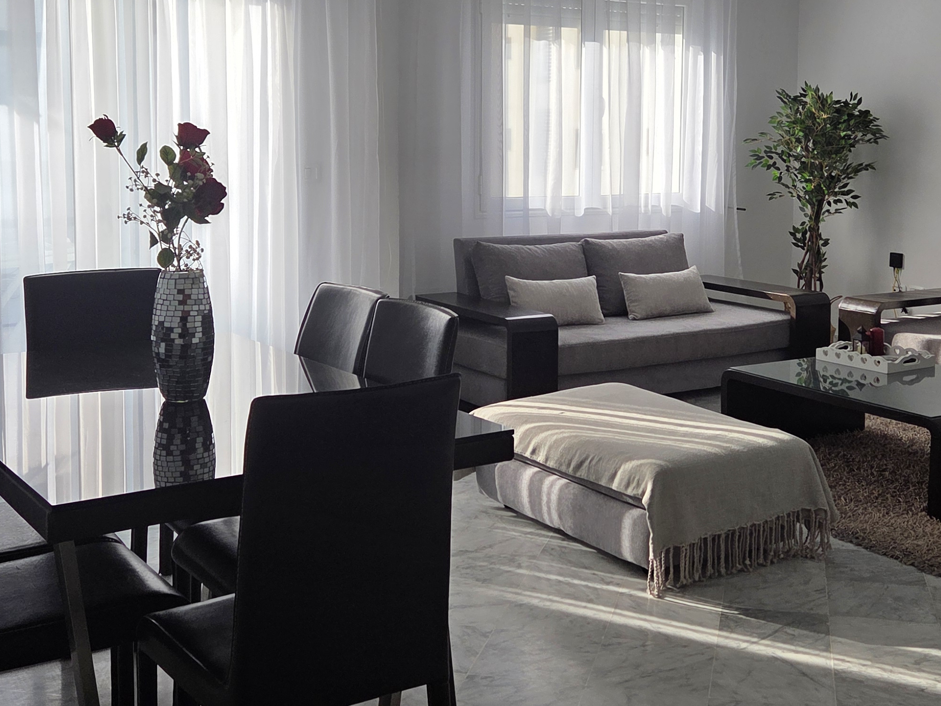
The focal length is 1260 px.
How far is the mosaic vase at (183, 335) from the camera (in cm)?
285.1
